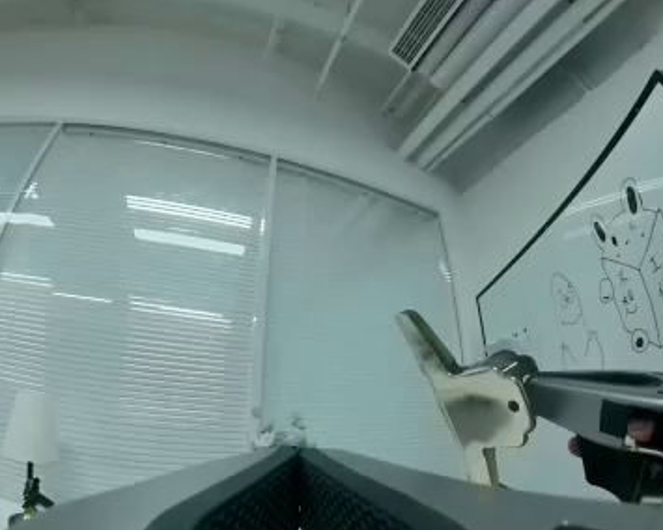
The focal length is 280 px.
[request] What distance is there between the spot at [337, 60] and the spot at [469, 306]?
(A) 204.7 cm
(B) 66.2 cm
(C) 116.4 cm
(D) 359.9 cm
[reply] A
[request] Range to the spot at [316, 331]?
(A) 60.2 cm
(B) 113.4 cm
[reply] B
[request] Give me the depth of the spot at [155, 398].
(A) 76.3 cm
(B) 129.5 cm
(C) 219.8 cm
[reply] A
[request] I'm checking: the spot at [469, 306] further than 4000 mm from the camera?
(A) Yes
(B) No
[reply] B
